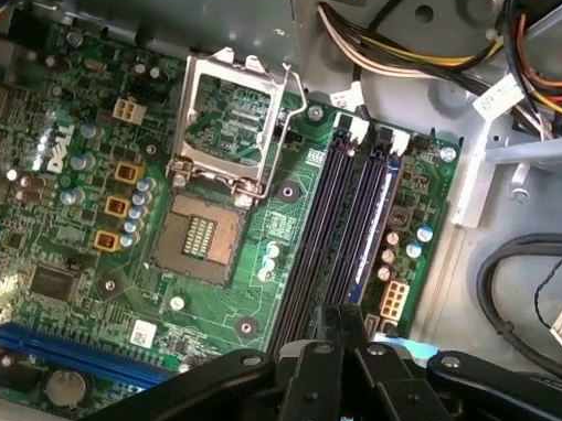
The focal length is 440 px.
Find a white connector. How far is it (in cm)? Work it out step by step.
Position in the image: (128, 111)
Edges: (114, 106), (143, 115)
Size in the image = √((143 − 114)² + (115 − 106)²) = 30 px
Physical size ≈ 1.4 cm
Depth = focal length × physical size / size in the image = 440 × 1.4 / 30 = 20.5 cm
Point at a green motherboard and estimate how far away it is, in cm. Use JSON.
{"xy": [124, 258], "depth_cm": 22.7}
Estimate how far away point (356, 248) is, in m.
0.22
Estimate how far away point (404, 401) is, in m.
0.09
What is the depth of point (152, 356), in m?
0.23
